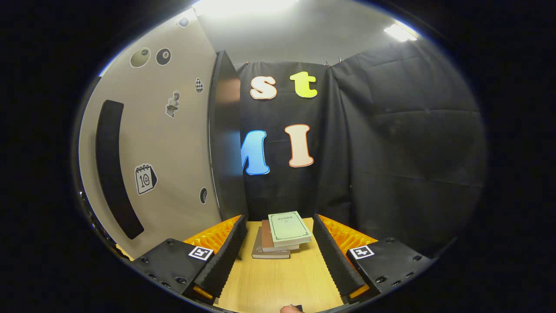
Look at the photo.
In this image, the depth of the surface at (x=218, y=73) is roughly 12.7 inches.
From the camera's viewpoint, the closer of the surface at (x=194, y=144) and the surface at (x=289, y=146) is the surface at (x=194, y=144).
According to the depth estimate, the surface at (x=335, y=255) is 2.6 inches from the camera.
